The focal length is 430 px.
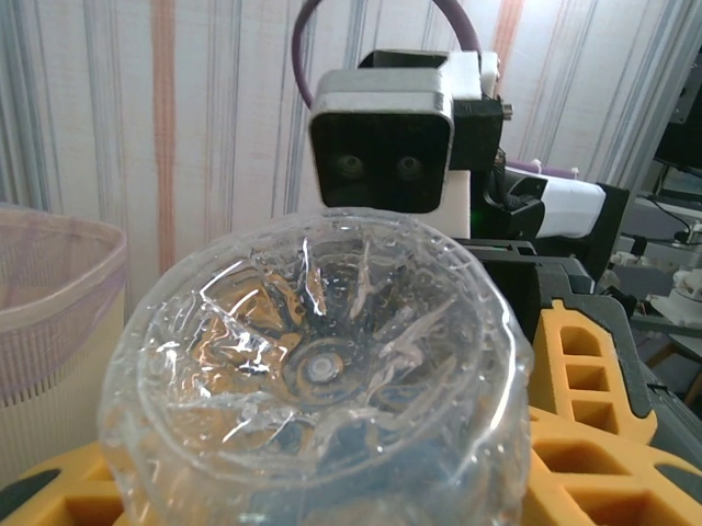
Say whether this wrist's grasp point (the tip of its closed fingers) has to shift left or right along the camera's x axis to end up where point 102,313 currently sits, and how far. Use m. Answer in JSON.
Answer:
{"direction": "left", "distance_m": 0.264}

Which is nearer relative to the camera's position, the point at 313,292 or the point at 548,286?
the point at 313,292

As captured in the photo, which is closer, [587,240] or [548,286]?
[548,286]

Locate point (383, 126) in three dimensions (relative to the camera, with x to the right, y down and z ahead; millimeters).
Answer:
(10, -37, 119)

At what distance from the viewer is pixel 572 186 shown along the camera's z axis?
15.33 inches

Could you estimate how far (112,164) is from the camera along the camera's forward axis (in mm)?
750

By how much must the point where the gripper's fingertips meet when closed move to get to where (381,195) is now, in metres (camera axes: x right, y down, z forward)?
(0.010, -0.055, 0.046)

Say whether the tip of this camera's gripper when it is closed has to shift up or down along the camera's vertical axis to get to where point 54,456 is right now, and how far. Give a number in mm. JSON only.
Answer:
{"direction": "down", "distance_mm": 169}

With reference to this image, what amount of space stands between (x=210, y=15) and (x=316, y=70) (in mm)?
181

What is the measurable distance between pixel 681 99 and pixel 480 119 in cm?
84.9

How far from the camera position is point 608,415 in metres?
0.111

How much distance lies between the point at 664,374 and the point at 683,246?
160.1 centimetres

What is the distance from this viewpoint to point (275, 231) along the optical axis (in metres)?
0.101

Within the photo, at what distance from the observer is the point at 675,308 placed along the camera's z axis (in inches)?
45.79

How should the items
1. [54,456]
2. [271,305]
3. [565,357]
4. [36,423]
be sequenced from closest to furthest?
[271,305]
[565,357]
[36,423]
[54,456]

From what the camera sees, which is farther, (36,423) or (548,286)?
(36,423)

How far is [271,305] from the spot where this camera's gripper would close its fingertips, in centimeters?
3.0

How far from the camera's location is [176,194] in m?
0.765

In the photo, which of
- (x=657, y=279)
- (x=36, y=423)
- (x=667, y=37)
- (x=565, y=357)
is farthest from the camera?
(x=657, y=279)

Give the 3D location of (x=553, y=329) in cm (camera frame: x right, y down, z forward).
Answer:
(6.1, 2.0, 12.5)

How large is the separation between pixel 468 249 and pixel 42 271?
600 millimetres

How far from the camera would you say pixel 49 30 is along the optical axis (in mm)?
670

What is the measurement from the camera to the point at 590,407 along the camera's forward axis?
11.1 centimetres

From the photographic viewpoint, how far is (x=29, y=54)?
68.4 cm

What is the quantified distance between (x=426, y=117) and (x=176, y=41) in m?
0.697

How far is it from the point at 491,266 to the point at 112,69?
758mm

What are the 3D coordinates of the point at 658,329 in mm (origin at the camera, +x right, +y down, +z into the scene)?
(843, 187, 1142)
